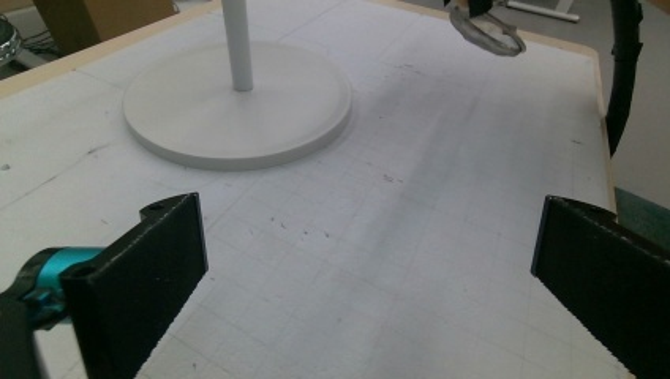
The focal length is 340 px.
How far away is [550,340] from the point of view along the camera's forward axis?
192 millimetres

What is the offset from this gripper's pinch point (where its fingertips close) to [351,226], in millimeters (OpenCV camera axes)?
(2, 18, 124)

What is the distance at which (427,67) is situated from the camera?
417 mm

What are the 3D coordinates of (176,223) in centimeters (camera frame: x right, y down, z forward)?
(-3.8, 0.8, 8.1)

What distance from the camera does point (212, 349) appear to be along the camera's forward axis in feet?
0.573

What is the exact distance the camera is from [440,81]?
0.394 metres

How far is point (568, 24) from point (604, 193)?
9.897 ft

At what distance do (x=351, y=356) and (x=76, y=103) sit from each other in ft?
1.074

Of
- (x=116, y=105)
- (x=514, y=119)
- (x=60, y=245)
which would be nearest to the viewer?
(x=60, y=245)

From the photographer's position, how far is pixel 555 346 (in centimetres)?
19.0

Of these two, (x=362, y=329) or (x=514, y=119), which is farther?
(x=514, y=119)

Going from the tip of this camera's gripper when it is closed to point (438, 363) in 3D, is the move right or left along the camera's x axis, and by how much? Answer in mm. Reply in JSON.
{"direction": "right", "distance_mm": 44}

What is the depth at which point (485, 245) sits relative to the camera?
235mm

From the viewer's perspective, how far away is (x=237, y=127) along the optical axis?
0.948 ft

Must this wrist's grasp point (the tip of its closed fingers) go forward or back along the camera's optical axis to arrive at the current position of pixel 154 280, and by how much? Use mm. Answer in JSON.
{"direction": "back", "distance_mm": 42}

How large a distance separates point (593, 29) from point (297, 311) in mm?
3281

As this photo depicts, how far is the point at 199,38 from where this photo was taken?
42.4 cm

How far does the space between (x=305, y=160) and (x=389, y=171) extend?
0.226ft

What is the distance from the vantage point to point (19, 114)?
0.297 metres

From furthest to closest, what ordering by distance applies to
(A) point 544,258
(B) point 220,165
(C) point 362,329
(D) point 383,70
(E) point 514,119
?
(D) point 383,70 > (E) point 514,119 > (B) point 220,165 > (C) point 362,329 > (A) point 544,258

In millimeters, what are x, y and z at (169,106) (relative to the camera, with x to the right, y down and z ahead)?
(-146, -74, 302)

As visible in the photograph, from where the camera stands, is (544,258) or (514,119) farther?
(514,119)

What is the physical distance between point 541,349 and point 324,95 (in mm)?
263

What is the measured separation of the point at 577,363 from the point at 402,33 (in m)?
0.436

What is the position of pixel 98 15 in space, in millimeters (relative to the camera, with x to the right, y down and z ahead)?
(-974, -720, 1400)

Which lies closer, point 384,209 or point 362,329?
point 362,329

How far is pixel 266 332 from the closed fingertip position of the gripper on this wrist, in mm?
108
